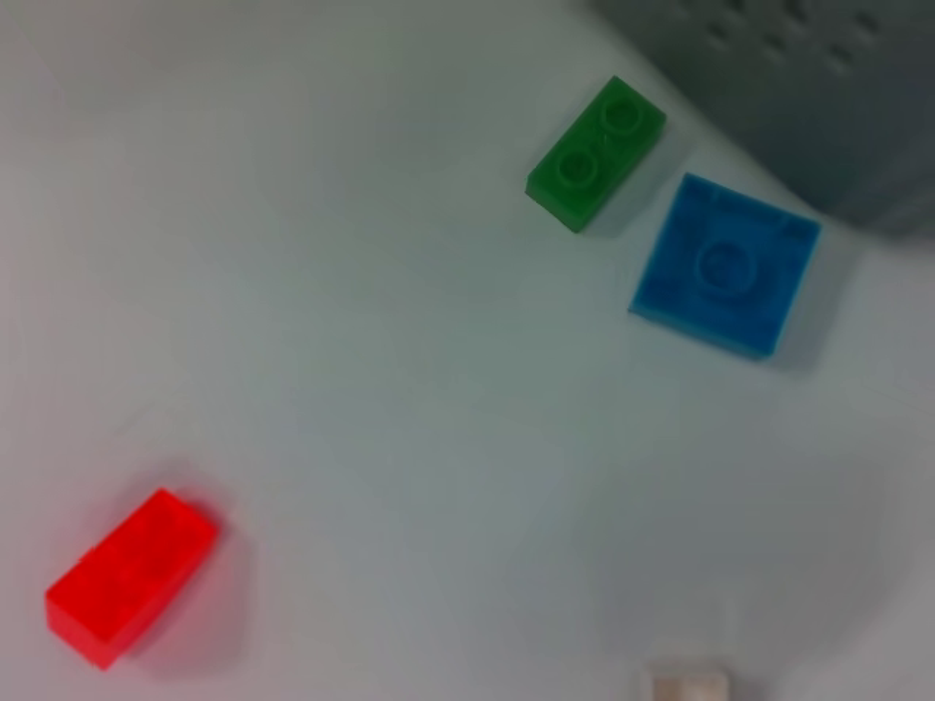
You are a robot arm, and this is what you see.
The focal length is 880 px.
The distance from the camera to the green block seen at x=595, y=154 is 0.20 meters.
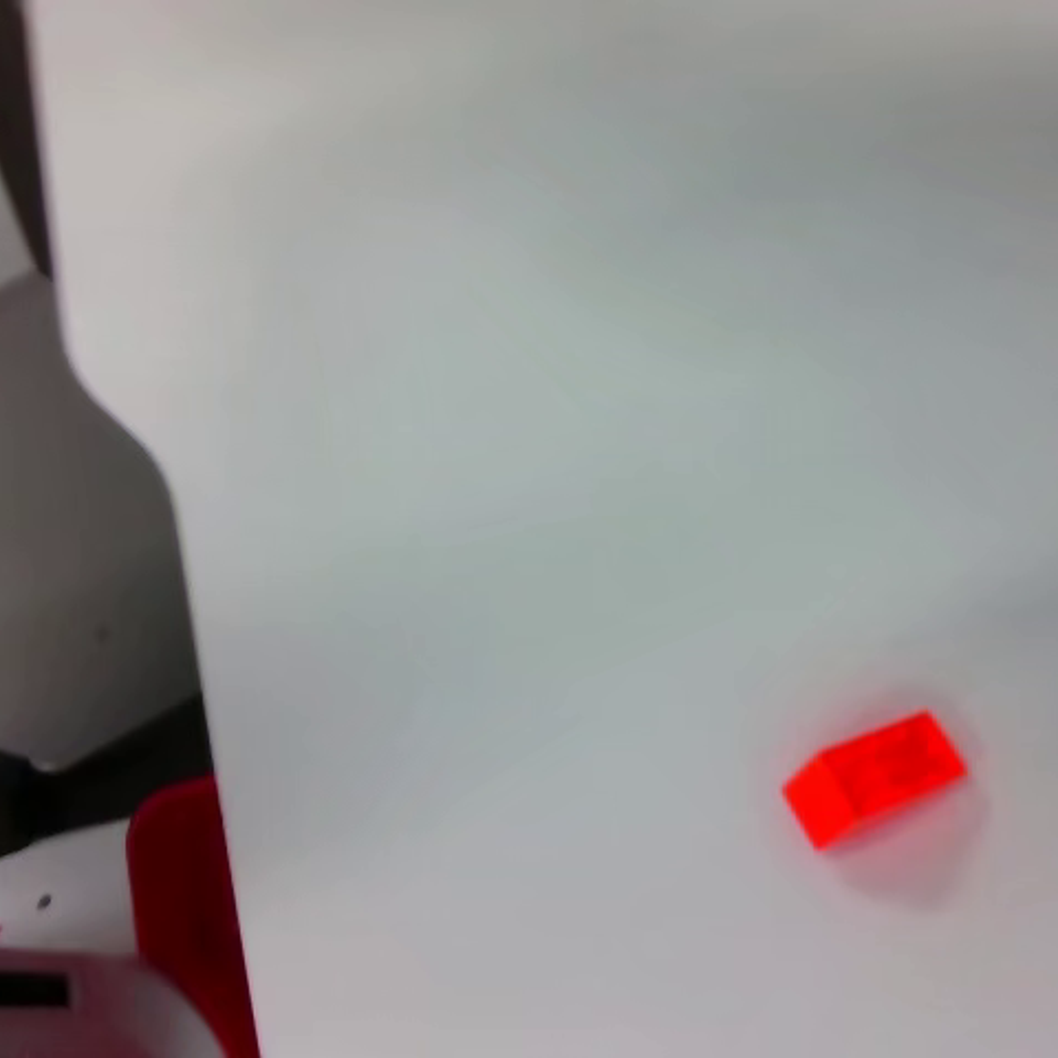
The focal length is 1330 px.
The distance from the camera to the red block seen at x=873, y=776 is 0.27 meters.
